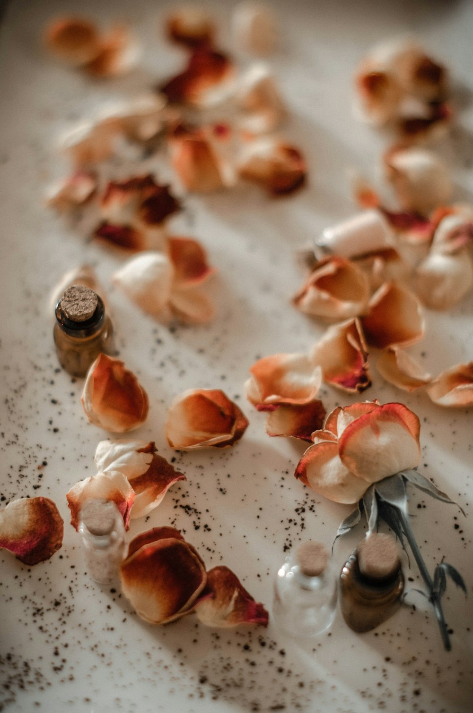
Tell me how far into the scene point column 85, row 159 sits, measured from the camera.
433 mm
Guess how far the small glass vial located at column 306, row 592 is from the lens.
308 mm
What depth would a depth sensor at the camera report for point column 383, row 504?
324 mm
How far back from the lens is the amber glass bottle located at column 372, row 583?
298 mm
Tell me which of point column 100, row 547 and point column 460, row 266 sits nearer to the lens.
point column 100, row 547
